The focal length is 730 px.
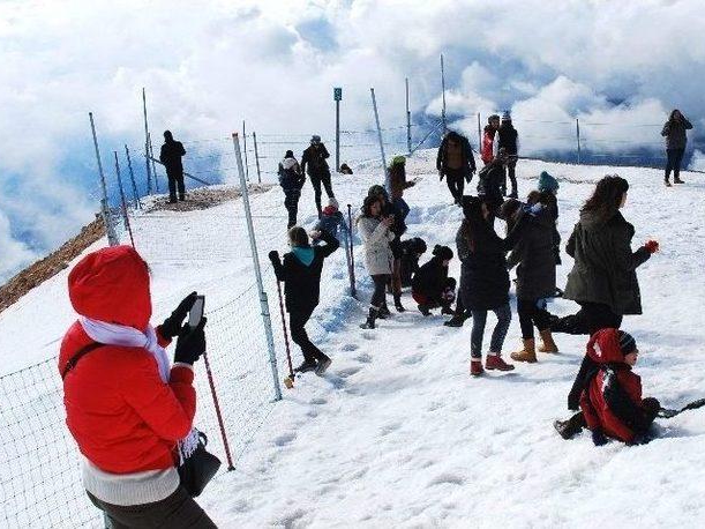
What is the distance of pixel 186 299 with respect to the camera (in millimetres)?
3354

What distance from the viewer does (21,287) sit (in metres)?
17.9

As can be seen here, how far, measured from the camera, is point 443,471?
5.15 meters

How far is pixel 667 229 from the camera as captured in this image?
12322 millimetres

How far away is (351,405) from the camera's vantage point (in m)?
7.24

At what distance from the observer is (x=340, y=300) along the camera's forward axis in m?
10.6

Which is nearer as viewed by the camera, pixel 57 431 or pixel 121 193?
pixel 57 431

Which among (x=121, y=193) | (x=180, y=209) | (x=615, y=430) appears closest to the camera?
(x=615, y=430)

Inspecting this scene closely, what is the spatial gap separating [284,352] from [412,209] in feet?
20.8

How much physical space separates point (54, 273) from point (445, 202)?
356 inches

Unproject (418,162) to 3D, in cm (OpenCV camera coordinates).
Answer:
(203, -315, 2233)

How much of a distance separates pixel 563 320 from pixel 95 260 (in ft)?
19.1

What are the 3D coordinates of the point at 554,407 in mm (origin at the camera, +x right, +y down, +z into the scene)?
(1569, 1107, 5628)

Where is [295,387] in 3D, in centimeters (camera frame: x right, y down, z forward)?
(-60, 131, 772)

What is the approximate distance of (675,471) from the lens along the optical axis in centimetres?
381

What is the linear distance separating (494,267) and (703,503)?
3.43 m

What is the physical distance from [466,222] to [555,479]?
266cm

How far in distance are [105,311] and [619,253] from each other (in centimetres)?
422

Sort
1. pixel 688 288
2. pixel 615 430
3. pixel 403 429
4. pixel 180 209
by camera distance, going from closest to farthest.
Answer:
pixel 615 430
pixel 403 429
pixel 688 288
pixel 180 209

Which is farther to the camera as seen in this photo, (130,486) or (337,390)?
(337,390)

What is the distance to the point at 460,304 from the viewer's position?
9180mm

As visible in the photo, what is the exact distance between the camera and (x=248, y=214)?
681 centimetres

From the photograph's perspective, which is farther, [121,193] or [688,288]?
[121,193]
